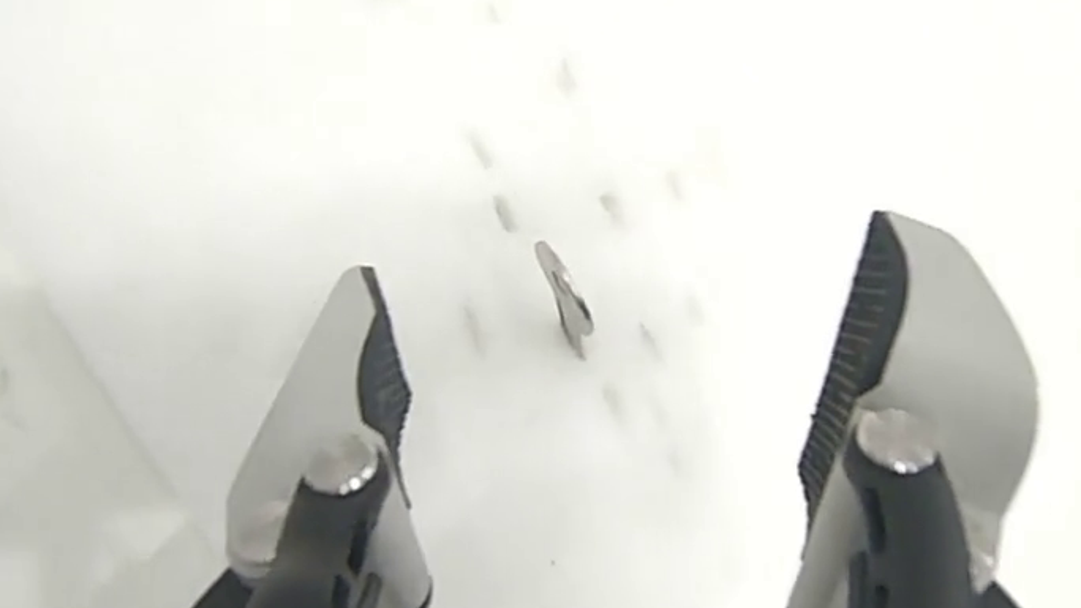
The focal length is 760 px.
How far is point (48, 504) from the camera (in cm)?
11.6
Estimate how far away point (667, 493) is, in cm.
16.3
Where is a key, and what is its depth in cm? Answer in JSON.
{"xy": [566, 294], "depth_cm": 15.6}
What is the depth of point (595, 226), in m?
0.160
